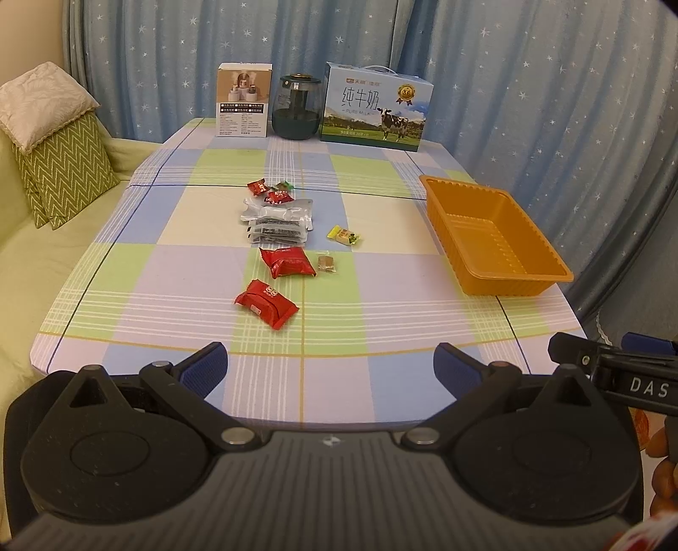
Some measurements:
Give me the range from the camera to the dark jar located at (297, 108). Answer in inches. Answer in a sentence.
Along the camera's viewing axis, the dark jar located at (297, 108) is 28.1 inches out.
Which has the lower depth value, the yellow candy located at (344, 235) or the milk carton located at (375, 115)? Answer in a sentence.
Comparing the yellow candy located at (344, 235) with the milk carton located at (375, 115), the nearer to the camera is the yellow candy.
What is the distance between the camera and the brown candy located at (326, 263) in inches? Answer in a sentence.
Measured from the camera, the brown candy located at (326, 263) is 16.8 inches away.
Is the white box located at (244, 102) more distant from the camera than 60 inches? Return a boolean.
False
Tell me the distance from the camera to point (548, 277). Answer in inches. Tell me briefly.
Point (548, 277) sits 15.2 inches from the camera.
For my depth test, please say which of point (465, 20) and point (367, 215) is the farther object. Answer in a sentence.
As for point (465, 20) and point (367, 215), the farther away is point (465, 20).
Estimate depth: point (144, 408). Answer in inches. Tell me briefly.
Point (144, 408) is at a depth of 3.0 inches.
